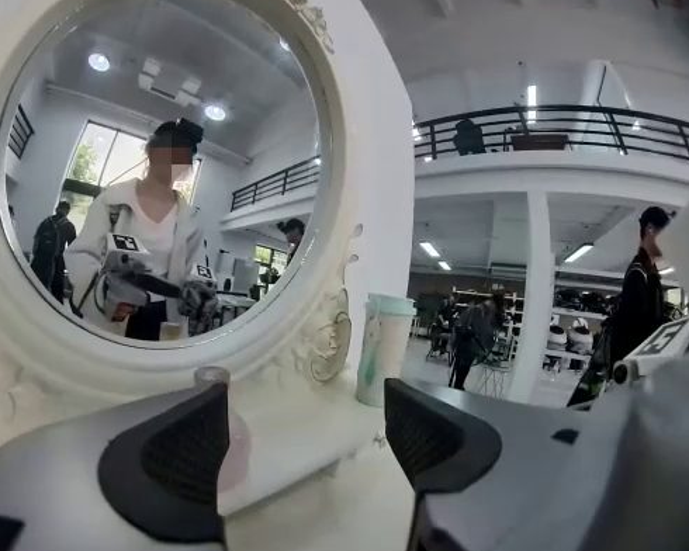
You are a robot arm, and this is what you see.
pixel (429, 134) depth estimate: 2728 mm
est. distance pixel (443, 210) to pixel (470, 114): 1530 mm
pixel (135, 395) depth: 121 mm
pixel (328, 416) to pixel (259, 413) dist: 103 mm
pixel (429, 134) / pixel (158, 388) distance: 3659 mm
more distant: pixel (328, 416) or pixel (470, 114): Pixel (470, 114)
pixel (443, 210) depth estimate: 3118 mm
which nearer pixel (158, 388) vs pixel (259, 413): Pixel (158, 388)
